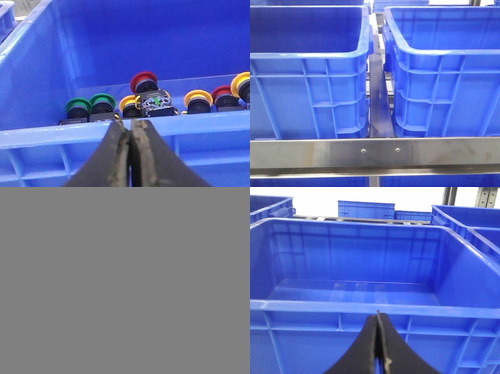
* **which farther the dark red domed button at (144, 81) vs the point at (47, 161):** the dark red domed button at (144, 81)
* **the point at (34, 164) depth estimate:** 18.4 centimeters
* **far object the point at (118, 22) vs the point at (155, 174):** the point at (118, 22)
